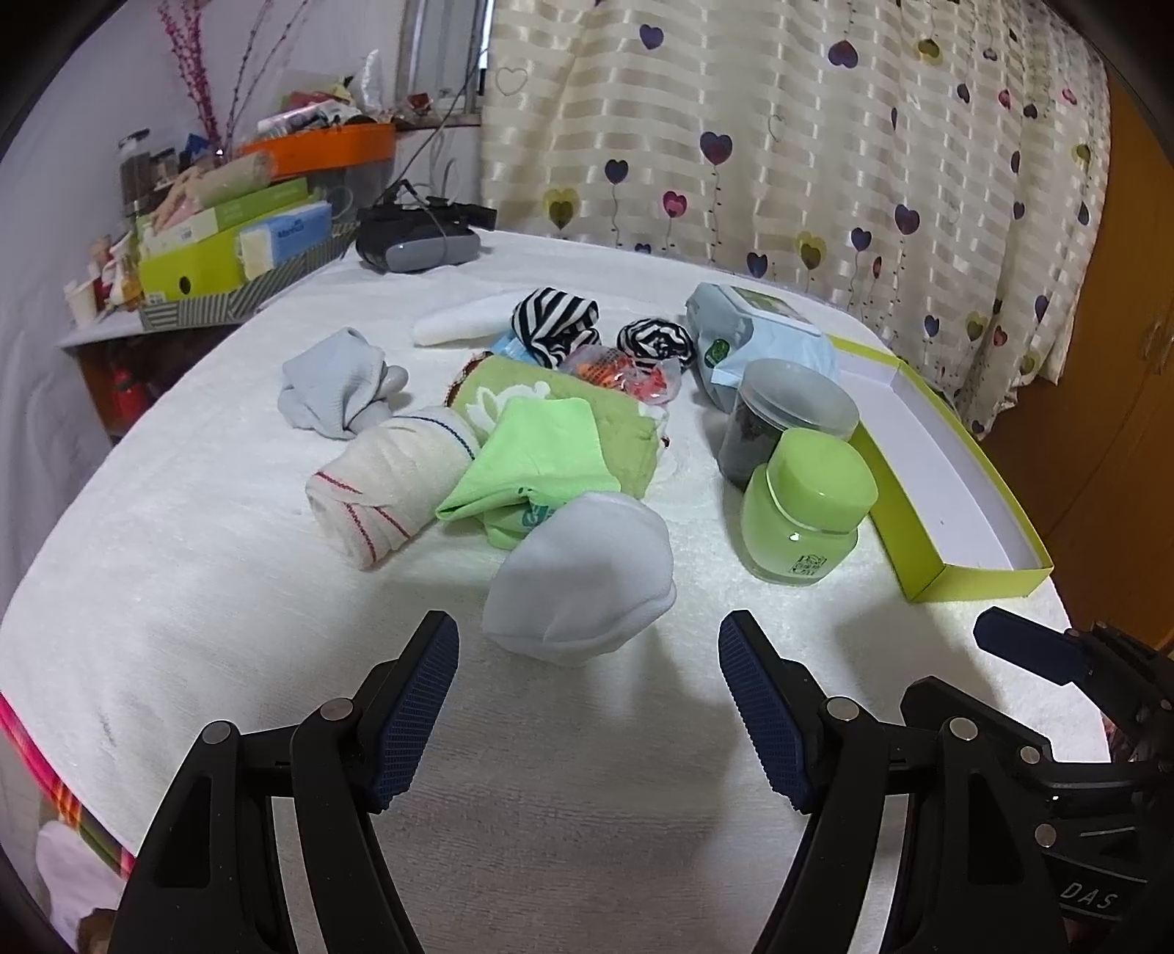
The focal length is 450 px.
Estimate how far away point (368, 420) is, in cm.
22.2
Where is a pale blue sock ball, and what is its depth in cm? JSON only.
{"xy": [579, 579], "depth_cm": 13.1}
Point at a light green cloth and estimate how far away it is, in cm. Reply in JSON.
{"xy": [535, 456], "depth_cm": 19.4}
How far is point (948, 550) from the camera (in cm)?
22.7
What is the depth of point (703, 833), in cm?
11.7
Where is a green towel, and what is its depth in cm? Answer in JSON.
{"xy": [575, 387], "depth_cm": 22.4}
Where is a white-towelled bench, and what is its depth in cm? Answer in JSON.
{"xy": [219, 587], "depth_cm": 15.3}
